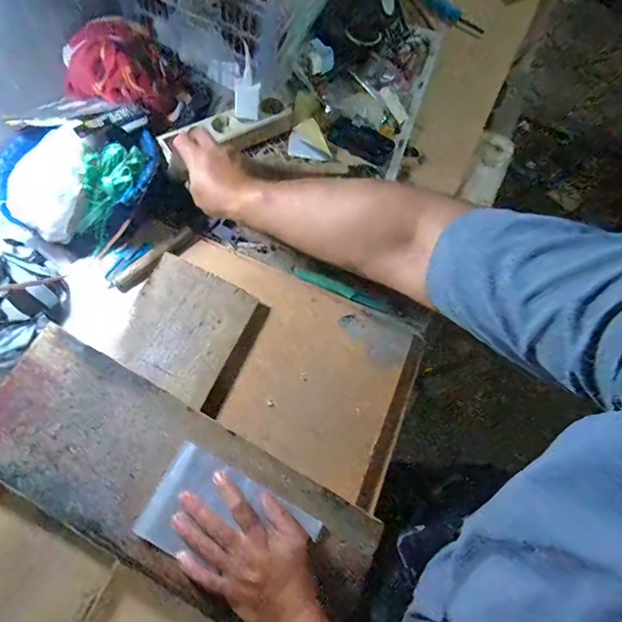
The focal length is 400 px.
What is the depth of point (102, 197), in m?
0.542
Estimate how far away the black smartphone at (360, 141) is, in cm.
71.1
